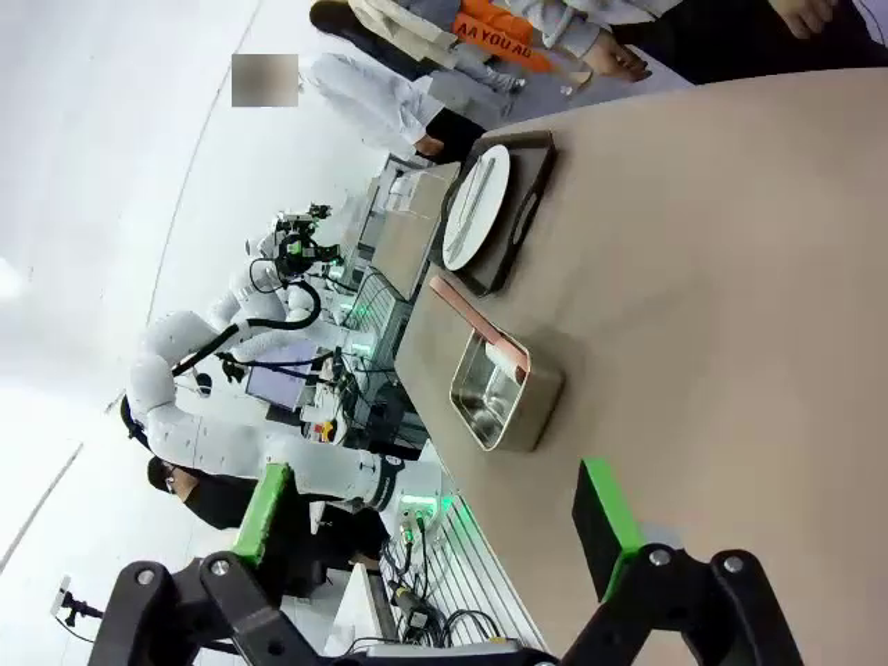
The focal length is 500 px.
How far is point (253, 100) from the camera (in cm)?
342.7
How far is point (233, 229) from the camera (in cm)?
382.4
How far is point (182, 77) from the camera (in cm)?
321.6
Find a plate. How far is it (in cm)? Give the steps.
Pixel: (466, 222)
Edge pixels: (449, 269), (500, 145)
Span in pixels = sqrt((500 - 449)**2 + (269 - 145)**2) = 134 px
Physical span ~ 26.3 cm
Depth = focal length * physical span / span in pixels = 500 * 26.3 / 134 = 98.1 cm
